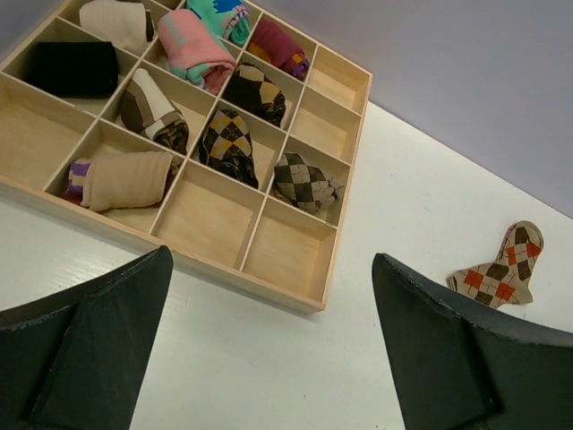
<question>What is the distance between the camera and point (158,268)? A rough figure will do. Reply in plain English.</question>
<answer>13 centimetres, roughly.</answer>
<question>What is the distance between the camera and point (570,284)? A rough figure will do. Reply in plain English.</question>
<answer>71 centimetres, roughly.</answer>
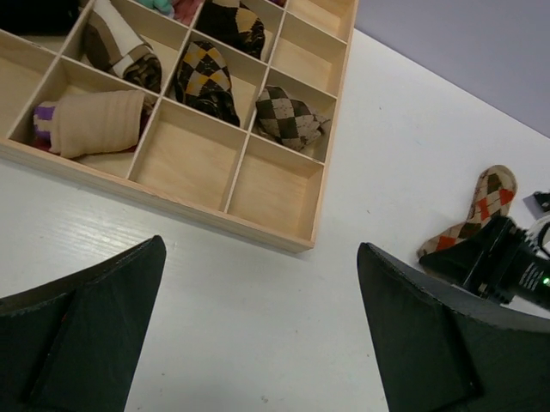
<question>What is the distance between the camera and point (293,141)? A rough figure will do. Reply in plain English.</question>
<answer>43 centimetres, roughly.</answer>
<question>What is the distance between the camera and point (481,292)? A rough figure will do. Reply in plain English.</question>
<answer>42 centimetres, roughly.</answer>
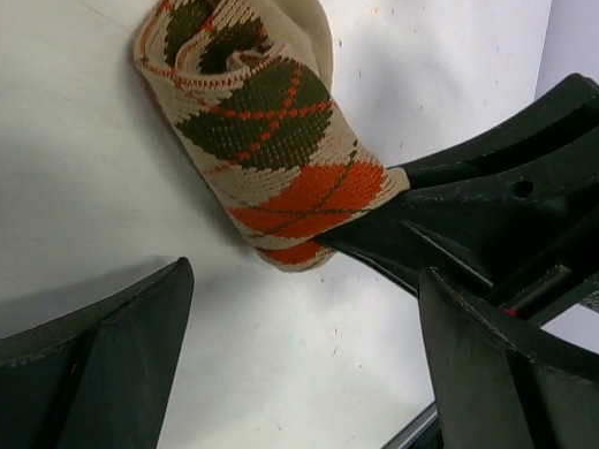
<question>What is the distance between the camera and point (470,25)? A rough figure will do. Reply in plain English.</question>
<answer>39 centimetres, roughly.</answer>
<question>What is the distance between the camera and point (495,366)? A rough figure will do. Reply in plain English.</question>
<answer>8 centimetres, roughly.</answer>
